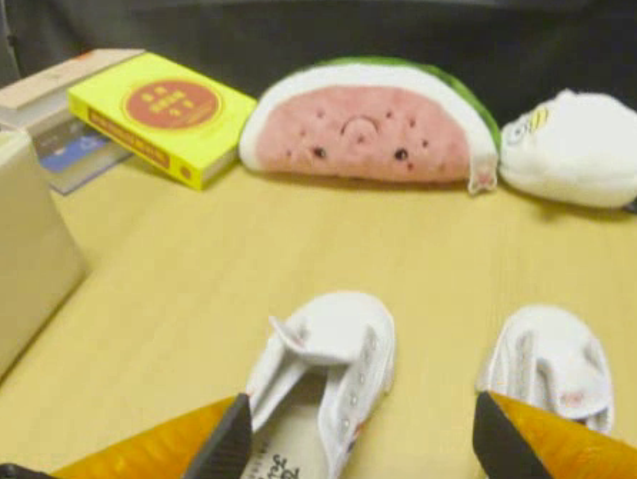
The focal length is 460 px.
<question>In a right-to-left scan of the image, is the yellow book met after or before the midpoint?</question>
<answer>after</answer>
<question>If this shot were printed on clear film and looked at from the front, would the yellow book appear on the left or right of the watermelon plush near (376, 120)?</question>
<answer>left</answer>
